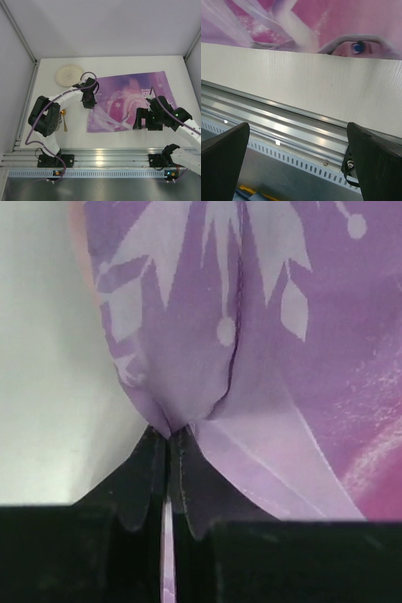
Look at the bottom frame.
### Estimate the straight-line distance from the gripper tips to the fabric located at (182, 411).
Distance from the fingertips to the fabric located at (182, 411): 0.010 m.

